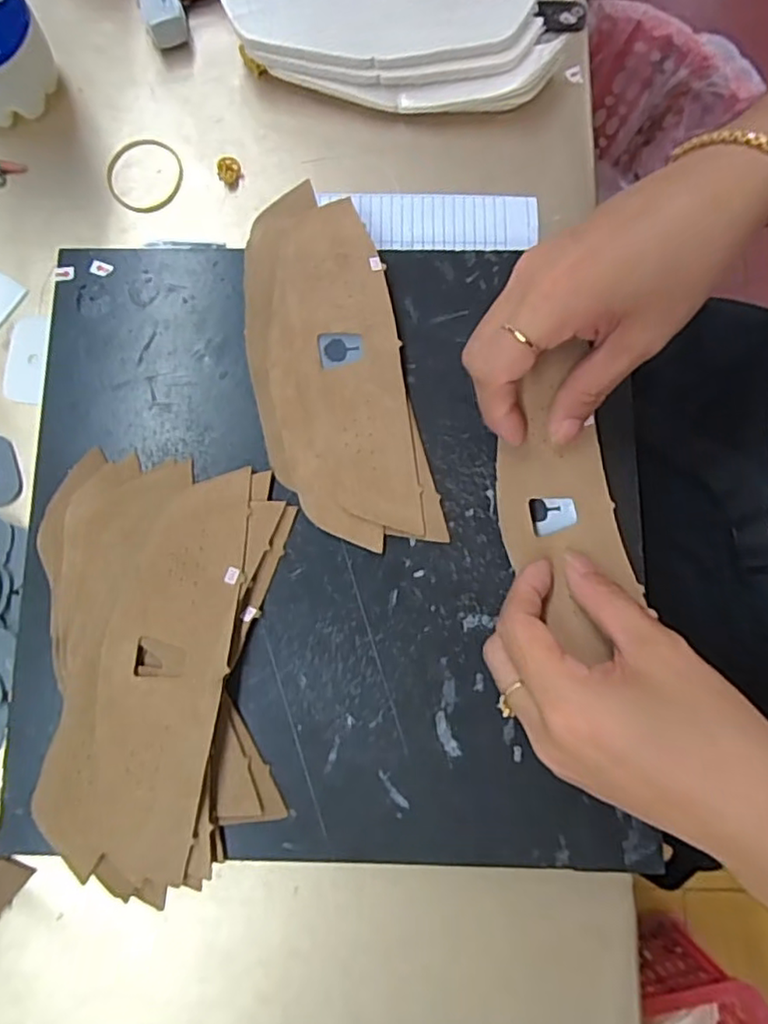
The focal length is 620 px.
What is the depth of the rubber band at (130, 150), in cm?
36.8
